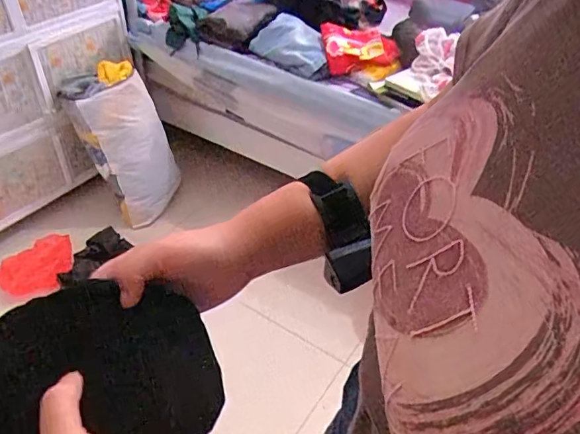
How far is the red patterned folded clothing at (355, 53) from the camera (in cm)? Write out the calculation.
Edge pixels: (324, 49), (398, 49)
Physical size ~ 22.4 cm
Apparent size = 398 - 324 = 74 px
Focal length ~ 500 px
Depth = focal length * physical size / apparent size = 500 * 22.4 / 74 = 151.4 cm
